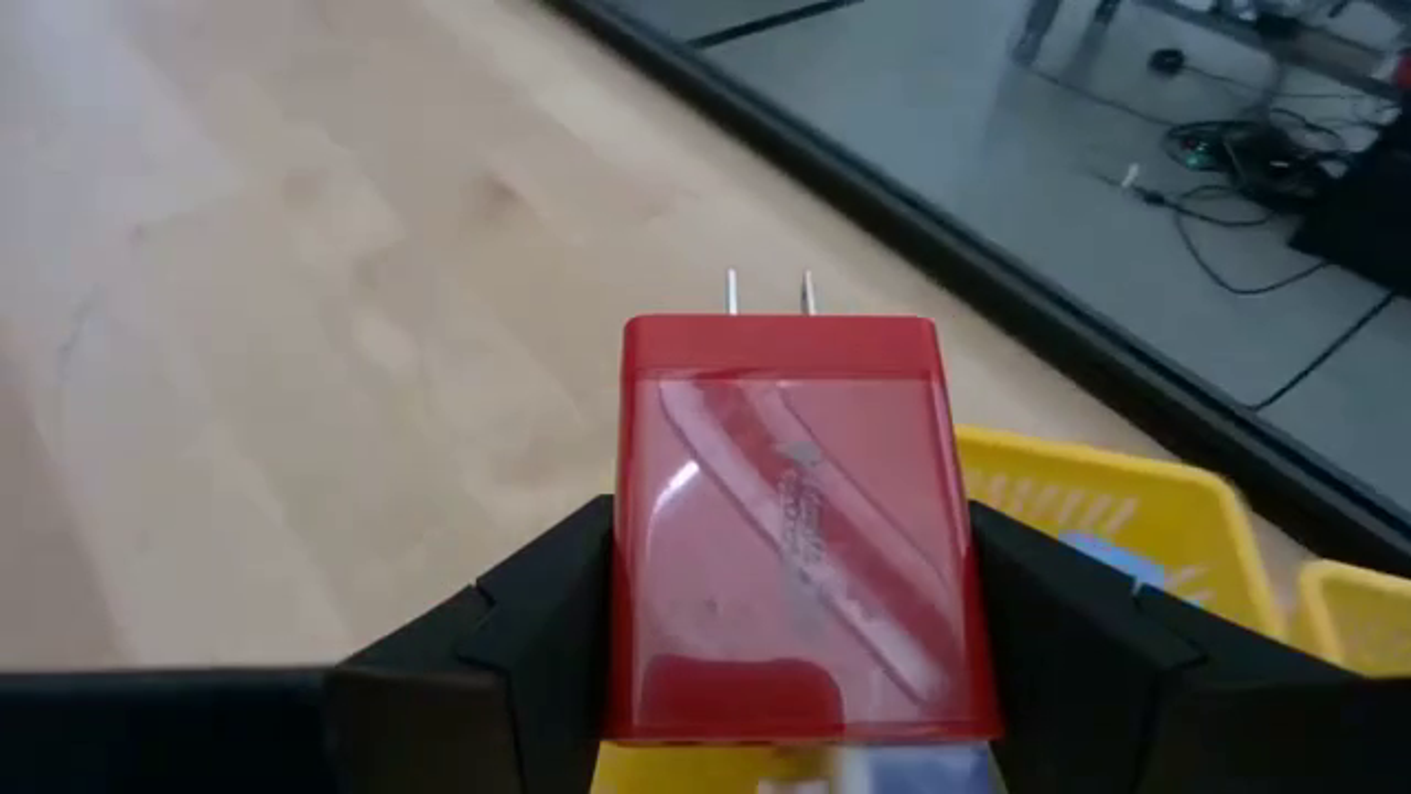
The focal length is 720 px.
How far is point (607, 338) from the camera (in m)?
0.271
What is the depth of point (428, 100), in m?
0.363
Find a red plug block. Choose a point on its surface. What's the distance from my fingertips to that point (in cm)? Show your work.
Where the fingertips would meet: pixel (777, 521), depth ≈ 10.9 cm
Red plug block: pixel (801, 620), depth ≈ 7.9 cm
Forward = object depth − fingertip depth = 7.9 − 10.9 = -3.0 cm
Right of the fingertips ≈ 0.0 cm
Down from the fingertips ≈ 0.6 cm
Straight-line distance = √(forward² + right² + down²) = √((-3.0)² + 0.0² + 0.6²) = 3.1 cm
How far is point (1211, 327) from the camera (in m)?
1.591
